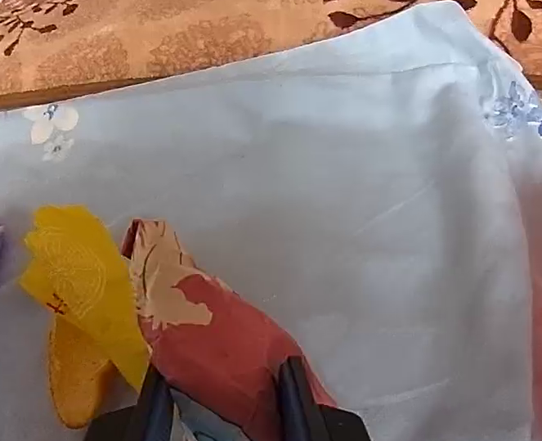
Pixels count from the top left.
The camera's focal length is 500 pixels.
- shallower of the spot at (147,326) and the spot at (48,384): The spot at (147,326).
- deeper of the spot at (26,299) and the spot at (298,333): The spot at (26,299).
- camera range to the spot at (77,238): 17.3 cm.
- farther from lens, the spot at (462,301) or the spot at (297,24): The spot at (297,24).
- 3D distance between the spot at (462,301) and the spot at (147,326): 11.5 cm.
